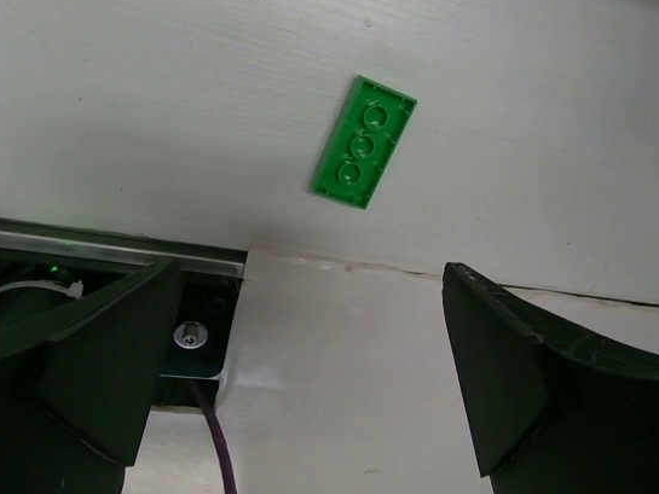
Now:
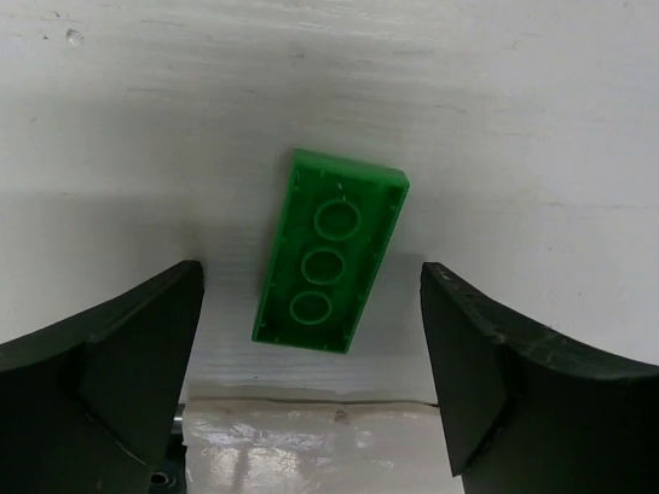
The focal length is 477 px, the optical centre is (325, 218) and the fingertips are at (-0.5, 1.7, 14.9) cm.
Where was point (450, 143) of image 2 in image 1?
[436, 87]
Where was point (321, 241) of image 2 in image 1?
[365, 129]
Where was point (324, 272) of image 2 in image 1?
[362, 150]
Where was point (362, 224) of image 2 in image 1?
[389, 122]
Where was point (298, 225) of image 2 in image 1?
[355, 117]
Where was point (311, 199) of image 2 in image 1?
[365, 102]
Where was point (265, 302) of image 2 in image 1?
[326, 164]
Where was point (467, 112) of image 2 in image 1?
[447, 71]
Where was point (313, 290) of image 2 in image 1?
[354, 161]
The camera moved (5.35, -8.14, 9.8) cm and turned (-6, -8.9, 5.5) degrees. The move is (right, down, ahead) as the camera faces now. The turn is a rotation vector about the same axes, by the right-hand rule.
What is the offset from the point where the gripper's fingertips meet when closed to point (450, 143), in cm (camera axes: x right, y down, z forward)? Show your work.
In image 1: (436, 87)
Lens distortion: small
Corrected for the turn = (436, 87) rotated by (6, 8.9, -5.5) degrees = (506, 9)
Disparity in y = 9 - 143 = -134 px
Pixels from centre = 9 - 218 = -209 px
Depth = (focal length · move down - pixels from centre · move ahead) / disparity = (477 · (-8.14) - (-209) · 9.8) / (-134) = (-3882.78 - (-2048.2)) / (-134) = -1834.58 / (-134) = 13.7 cm
Right of the camera = (x - centre x) · depth / focal length = (450 - 325) · 13.7 / 477 = 3.6 cm
Down from the camera = (y - centre y) · depth / focal length = (143 - 218) · 13.7 / 477 = -2.2 cm
Offset = (right, down, depth) - fingertips = (3.6, -2.2, 13.7) - (-0.5, 1.7, 14.9) = (4.1, -3.9, -1.2) cm
Between the fingers? no
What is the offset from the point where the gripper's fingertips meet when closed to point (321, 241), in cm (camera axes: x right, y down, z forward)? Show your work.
In image 1: (365, 129)
Lens distortion: small
Corrected for the turn = (365, 129) rotated by (6, 8.9, -5.5) degrees = (431, 66)
Disparity in y = 66 - 241 = -175 px
Pixels from centre = 66 - 218 = -152 px
Depth = (focal length · move down - pixels from centre · move ahead) / disparity = (477 · (-8.14) - (-152) · 9.8) / (-175) = (-3882.78 - (-1489.6)) / (-175) = -2393.18 / (-175) = 13.7 cm
Right of the camera = (x - centre x) · depth / focal length = (321 - 325) · 13.7 / 477 = -0.1 cm
Down from the camera = (y - centre y) · depth / focal length = (241 - 218) · 13.7 / 477 = 0.7 cm
Offset = (right, down, depth) - fingertips = (-0.1, 0.7, 13.7) - (-0.5, 1.7, 14.9) = (0.4, -1.0, -1.2) cm
Between the fingers? maybe
